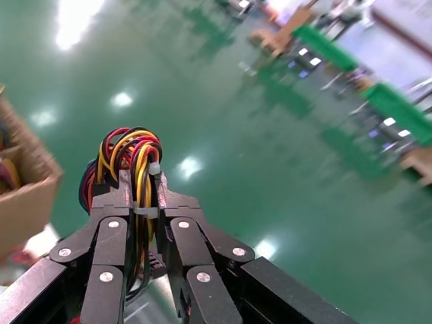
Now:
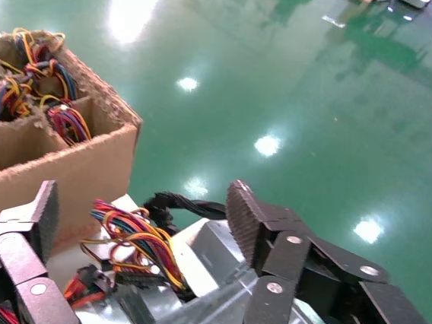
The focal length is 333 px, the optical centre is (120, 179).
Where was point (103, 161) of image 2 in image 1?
[27, 206]
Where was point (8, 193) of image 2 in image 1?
out of view
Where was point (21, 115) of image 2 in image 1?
out of view
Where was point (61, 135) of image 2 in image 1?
out of view
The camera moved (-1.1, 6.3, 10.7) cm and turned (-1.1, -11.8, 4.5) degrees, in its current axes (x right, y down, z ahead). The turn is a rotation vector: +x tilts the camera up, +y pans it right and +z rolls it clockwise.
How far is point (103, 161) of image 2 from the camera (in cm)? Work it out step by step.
Same point in image 1: (27, 206)
Lens distortion: small
With the camera's turn undone = (27, 206) rotated by (1.1, 11.8, -4.5) degrees = (100, 203)
Shift in y = 203 - 161 = 42 px
Pixels from centre = 203 - 179 = 24 px
Depth = (focal length * move down - pixels from centre * move ahead) / shift = (333 * 6.3 - 24 * 10.7) / 42 = (2097.9 - 256.8) / 42 = 1841.1 / 42 = 43.8 cm
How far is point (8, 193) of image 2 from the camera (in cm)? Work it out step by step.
Same point in image 1: out of view, so can't triangulate
Estimated depth ~ 36.0 cm
